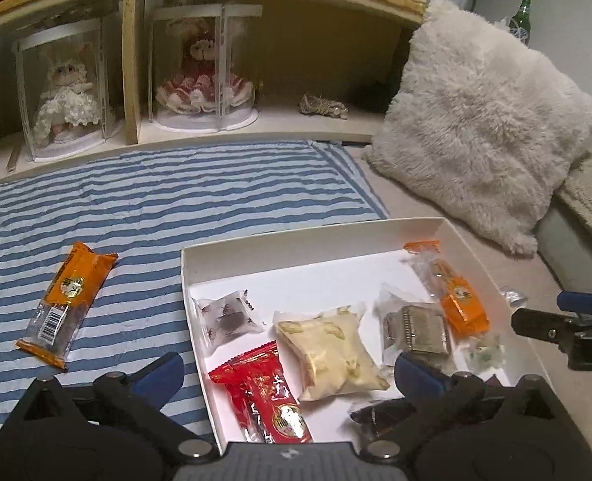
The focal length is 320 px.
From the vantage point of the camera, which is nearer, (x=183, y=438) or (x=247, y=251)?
(x=183, y=438)

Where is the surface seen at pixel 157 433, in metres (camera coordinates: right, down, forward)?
(-0.032, 0.044, 0.059)

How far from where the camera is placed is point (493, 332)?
1.004 ft

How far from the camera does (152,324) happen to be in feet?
0.86

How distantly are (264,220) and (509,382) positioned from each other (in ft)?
1.15

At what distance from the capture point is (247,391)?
0.708ft

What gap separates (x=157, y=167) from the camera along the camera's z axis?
0.42 meters

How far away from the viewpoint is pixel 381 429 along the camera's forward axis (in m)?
0.20

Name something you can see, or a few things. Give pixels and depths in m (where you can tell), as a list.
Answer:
- silver bar (418, 332): 0.266 m
- low wooden shelf (132, 76): 0.372 m
- cream packet (333, 354): 0.240 m
- green bottle (523, 18)
- white box (247, 255): 0.307 m
- blue striped blanket (162, 191): 0.380 m

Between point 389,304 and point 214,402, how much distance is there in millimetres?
186

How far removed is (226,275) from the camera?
311 millimetres

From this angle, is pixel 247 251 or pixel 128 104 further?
pixel 128 104

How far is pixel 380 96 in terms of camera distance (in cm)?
80.7

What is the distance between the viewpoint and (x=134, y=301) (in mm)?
272

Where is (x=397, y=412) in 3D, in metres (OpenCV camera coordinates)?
(0.079, 0.130, 0.210)

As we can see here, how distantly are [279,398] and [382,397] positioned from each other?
0.330 feet

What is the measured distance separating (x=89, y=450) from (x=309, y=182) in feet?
1.37

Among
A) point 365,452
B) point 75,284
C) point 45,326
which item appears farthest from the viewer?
point 75,284
